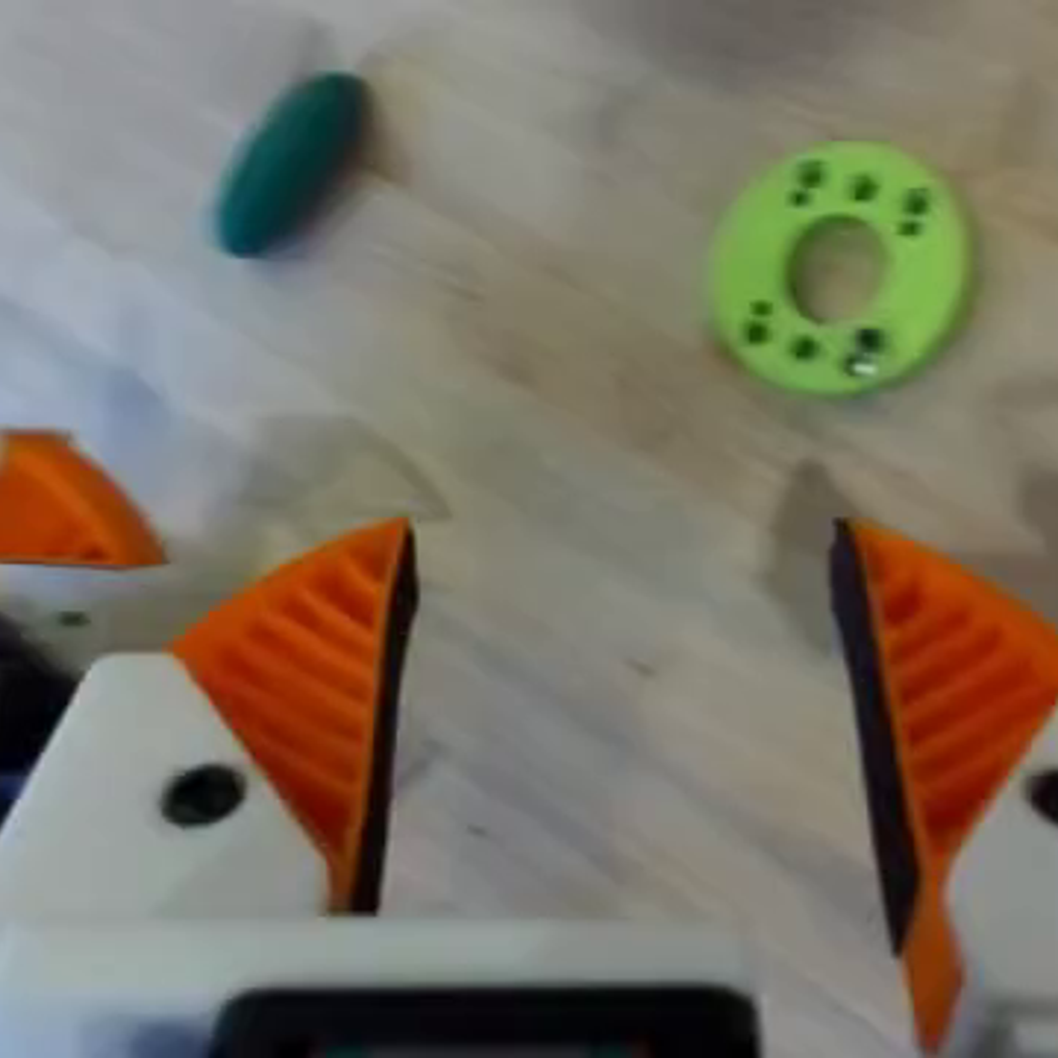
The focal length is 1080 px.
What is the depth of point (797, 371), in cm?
38.1
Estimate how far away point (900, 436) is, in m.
0.390
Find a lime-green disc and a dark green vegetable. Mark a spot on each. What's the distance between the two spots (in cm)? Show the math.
Lime-green disc: at (847, 180), depth ≈ 36.9 cm
Dark green vegetable: at (298, 148), depth ≈ 44.1 cm
Offset in the image plane ≈ 21.3 cm
Depth offset = 44.1 - 36.9 = 7.2 cm
Total distance = √(offset in the image plane² + depth offset²) = √(21.3² + 7.2²) = 22.5 cm
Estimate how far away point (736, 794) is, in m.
0.426
